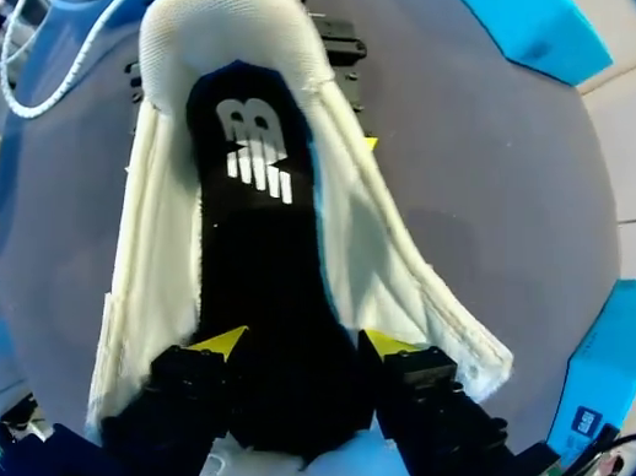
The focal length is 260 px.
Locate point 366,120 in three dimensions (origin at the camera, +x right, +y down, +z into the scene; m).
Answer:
(0.034, -0.080, 0.163)

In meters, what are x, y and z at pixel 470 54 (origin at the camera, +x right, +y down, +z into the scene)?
(0.169, -0.197, 0.190)

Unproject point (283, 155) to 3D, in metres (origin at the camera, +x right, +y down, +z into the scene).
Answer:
(-0.016, -0.038, 0.113)

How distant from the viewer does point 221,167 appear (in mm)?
114

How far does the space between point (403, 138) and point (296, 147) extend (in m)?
0.09

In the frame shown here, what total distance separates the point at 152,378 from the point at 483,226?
0.22 m

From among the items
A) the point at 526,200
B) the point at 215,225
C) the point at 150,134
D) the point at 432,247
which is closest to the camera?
the point at 150,134

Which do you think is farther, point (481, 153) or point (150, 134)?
point (481, 153)

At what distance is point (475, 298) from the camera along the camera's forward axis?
170 mm

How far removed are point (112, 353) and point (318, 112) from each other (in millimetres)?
94

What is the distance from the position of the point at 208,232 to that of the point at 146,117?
6.4 cm

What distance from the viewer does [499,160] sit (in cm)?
18.2

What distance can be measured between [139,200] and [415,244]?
156 millimetres

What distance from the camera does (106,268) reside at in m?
0.13

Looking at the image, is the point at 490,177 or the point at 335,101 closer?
the point at 335,101

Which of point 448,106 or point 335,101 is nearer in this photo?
point 335,101

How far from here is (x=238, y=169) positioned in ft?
0.38

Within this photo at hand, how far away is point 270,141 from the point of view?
111 millimetres

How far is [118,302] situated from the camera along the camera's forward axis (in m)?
0.06

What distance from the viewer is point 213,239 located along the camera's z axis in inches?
4.46

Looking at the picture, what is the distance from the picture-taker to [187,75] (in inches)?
2.42

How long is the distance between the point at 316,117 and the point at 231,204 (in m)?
0.07

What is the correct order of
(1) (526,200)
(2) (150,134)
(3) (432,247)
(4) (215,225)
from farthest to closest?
(1) (526,200) > (3) (432,247) > (4) (215,225) > (2) (150,134)
